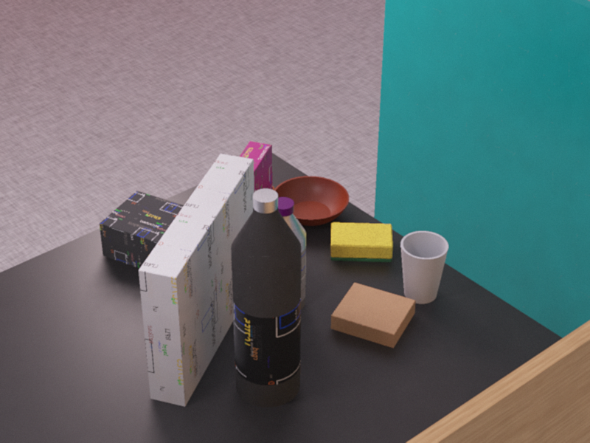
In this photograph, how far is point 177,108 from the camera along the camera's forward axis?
3.802 metres

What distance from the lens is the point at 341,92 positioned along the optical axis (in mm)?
3895

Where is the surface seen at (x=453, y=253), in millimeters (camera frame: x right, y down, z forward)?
(305, 62, 2234)

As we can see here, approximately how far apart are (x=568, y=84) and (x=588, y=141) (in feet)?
0.318

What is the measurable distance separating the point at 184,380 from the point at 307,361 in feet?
0.629

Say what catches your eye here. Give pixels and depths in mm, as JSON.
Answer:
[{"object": "bowl", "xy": [314, 198], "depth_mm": 1944}, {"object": "box", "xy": [194, 280], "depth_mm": 1495}]

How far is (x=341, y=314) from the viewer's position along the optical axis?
166.9 cm

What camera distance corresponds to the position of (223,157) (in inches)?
65.00

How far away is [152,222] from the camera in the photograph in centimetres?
178.9

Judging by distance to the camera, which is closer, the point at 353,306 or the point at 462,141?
the point at 353,306

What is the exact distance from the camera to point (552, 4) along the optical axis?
71.49 inches

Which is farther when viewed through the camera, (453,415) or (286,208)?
(286,208)

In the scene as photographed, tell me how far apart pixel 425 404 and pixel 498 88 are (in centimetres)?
65.3

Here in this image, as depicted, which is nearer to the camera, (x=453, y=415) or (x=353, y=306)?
(x=453, y=415)

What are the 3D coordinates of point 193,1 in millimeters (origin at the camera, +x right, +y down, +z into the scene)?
(-390, -845, 4475)

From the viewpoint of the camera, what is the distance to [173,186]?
3429 mm

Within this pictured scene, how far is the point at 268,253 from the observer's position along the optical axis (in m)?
1.415

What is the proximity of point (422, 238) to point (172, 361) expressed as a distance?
1.444ft
